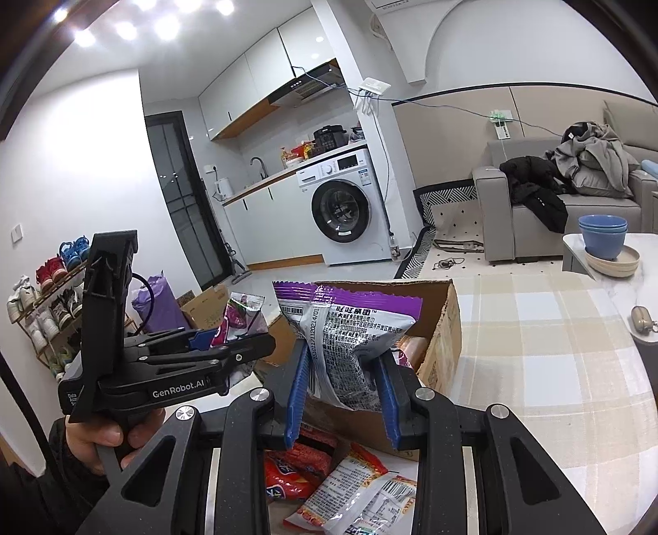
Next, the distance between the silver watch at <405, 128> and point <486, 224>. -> silver watch not found
Find a purple-and-silver snack bag. Give the pixel, then the depth in m. -> <349, 333>, 0.10 metres
